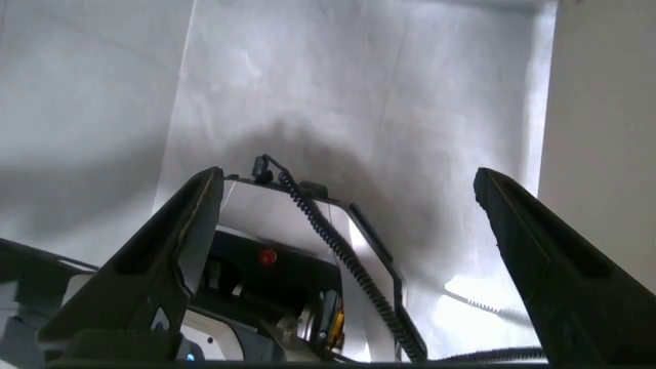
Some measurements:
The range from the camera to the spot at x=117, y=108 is 29.8 inches.
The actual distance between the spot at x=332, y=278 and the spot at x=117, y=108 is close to 24.1 inches.
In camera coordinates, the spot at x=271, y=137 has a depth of 32.7 inches.
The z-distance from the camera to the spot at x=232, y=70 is 33.5 inches.
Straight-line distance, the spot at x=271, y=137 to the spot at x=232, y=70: 8.0 inches.
